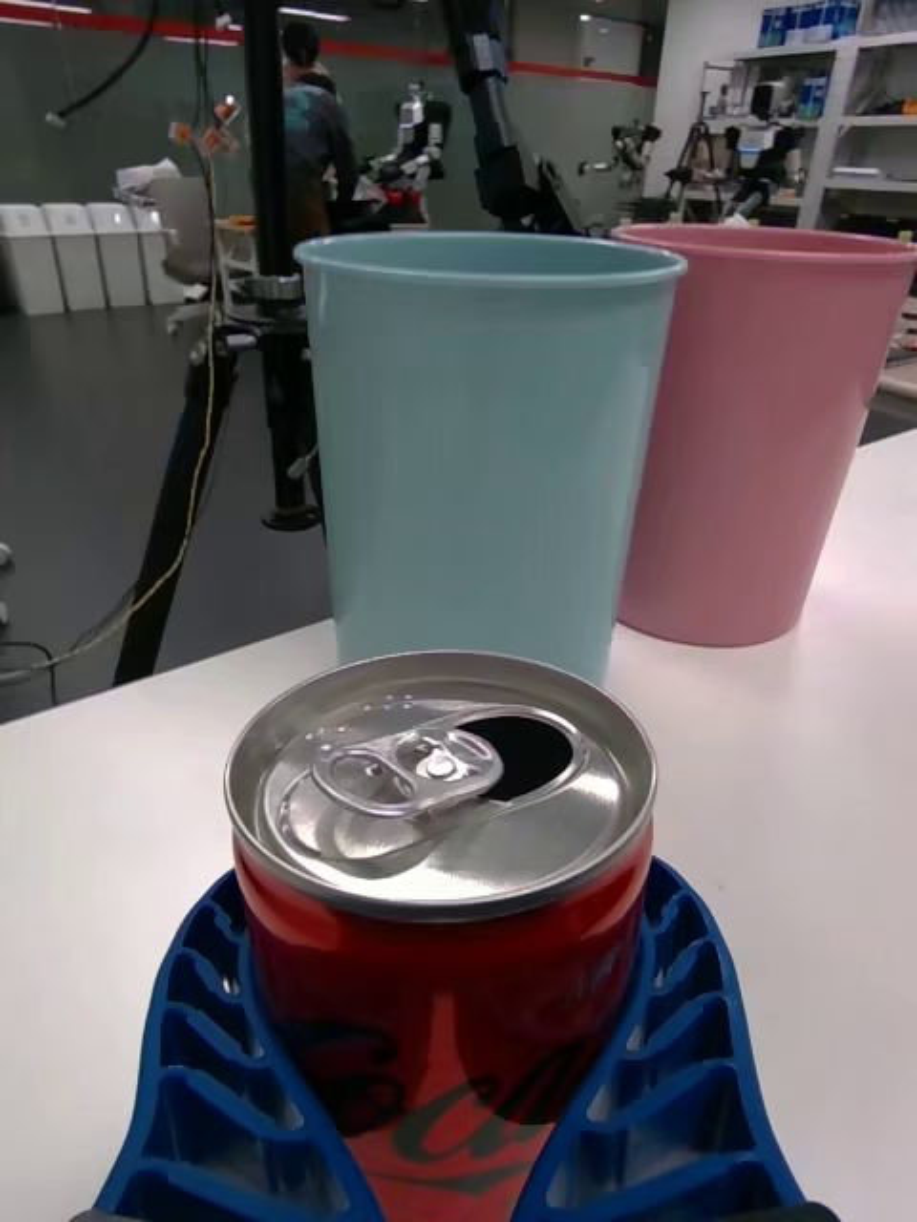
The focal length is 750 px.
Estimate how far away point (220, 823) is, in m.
0.331
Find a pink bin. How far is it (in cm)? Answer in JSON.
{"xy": [768, 375], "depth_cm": 37.0}
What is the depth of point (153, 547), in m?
0.746
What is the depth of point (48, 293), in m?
5.393
